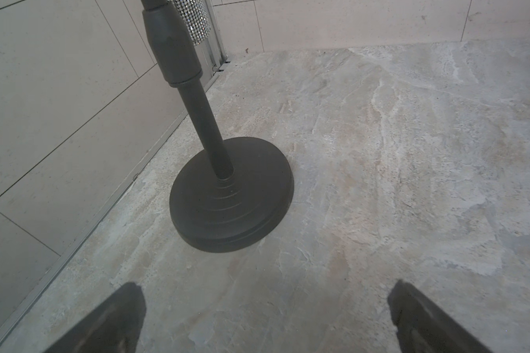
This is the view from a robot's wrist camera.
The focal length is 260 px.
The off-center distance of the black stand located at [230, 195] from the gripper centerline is 3 cm left.
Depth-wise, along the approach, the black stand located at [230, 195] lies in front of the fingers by 11 cm.
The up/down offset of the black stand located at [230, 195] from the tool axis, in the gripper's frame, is 5 cm down.
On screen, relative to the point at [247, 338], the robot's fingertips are higher.
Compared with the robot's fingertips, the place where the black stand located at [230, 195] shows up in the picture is higher.
